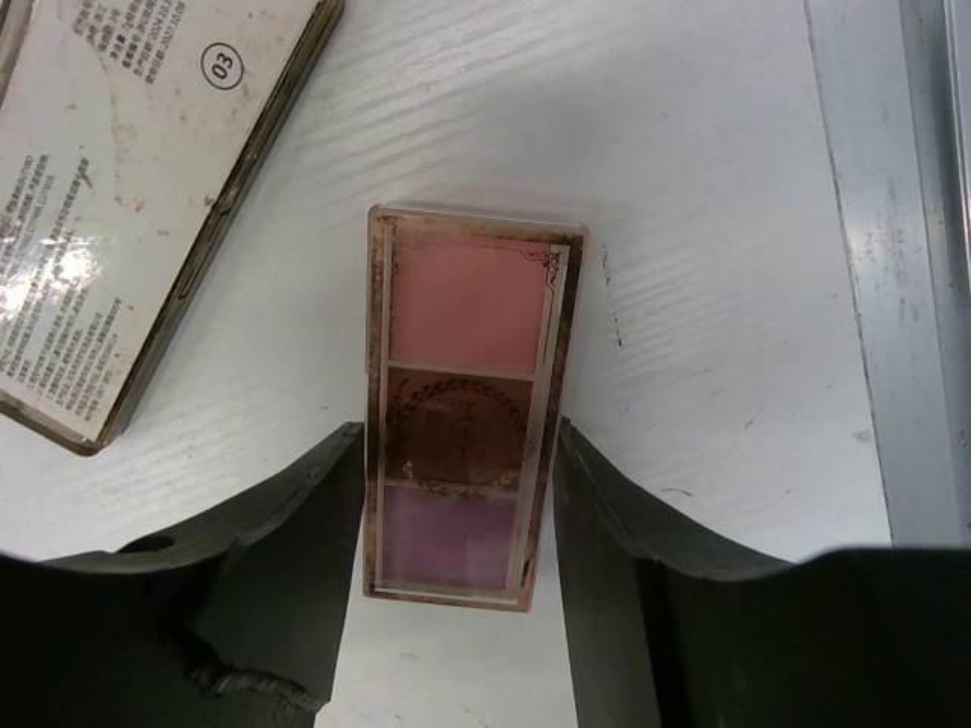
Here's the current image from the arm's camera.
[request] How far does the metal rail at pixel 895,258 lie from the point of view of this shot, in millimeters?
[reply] 143 millimeters
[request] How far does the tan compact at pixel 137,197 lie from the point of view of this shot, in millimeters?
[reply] 126 millimeters
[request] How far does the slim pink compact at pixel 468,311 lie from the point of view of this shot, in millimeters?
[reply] 134 millimeters
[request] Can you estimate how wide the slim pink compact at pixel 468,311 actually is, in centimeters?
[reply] 4.6 centimeters
